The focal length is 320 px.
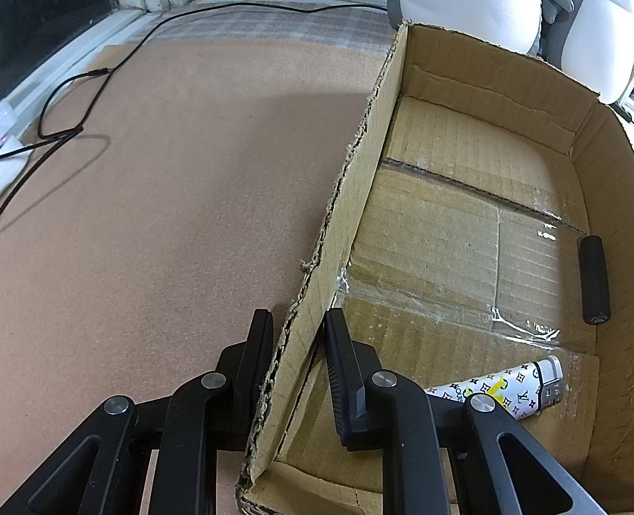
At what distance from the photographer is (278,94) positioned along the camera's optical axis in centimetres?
21.6

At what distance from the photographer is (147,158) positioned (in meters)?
0.18

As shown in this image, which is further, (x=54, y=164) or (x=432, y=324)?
(x=54, y=164)

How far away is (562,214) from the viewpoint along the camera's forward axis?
16.3 centimetres

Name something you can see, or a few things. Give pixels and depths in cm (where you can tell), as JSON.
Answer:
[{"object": "black cylinder", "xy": [593, 281]}, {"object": "open cardboard box", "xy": [630, 223]}, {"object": "white patterned lighter", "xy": [515, 391], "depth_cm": 10.5}]

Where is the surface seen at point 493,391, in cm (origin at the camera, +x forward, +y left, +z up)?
(10.6, -7.0, -5.4)

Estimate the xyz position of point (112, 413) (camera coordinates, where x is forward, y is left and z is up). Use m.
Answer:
(0.061, 0.049, -0.040)

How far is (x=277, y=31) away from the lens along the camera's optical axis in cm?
28.3

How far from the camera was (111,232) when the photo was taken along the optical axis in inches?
6.13

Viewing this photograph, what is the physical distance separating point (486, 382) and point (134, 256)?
0.573ft

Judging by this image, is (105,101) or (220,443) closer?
(220,443)

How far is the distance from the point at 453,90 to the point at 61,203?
0.29 metres

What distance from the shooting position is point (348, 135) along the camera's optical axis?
0.640 feet

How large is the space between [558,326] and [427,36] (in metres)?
0.20

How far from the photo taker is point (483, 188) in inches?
6.73

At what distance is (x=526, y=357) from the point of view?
0.411ft

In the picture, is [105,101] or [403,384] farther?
[105,101]

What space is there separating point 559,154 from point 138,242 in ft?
0.99
